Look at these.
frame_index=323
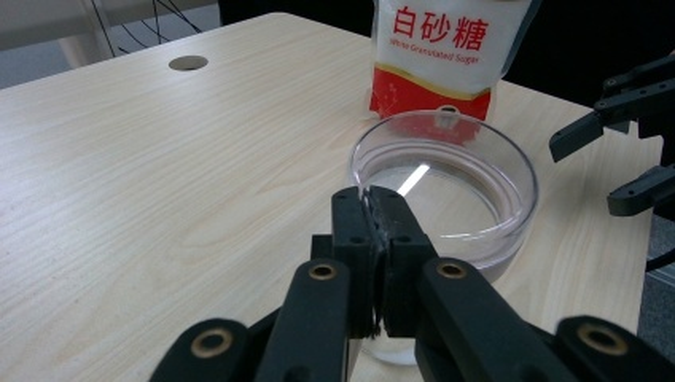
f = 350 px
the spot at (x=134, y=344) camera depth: 7 in
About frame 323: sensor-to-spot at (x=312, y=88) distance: 17 in
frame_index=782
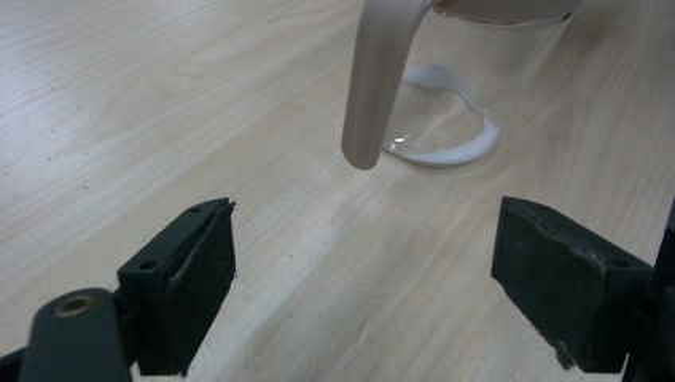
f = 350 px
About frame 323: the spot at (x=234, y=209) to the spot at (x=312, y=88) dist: 8 in
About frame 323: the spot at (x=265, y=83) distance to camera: 17 in
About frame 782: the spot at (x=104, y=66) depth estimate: 8 in
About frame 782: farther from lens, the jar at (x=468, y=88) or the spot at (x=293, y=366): The jar at (x=468, y=88)
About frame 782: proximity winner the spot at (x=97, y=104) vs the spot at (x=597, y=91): The spot at (x=97, y=104)
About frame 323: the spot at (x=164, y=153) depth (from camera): 12 in
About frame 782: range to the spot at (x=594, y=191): 7 in
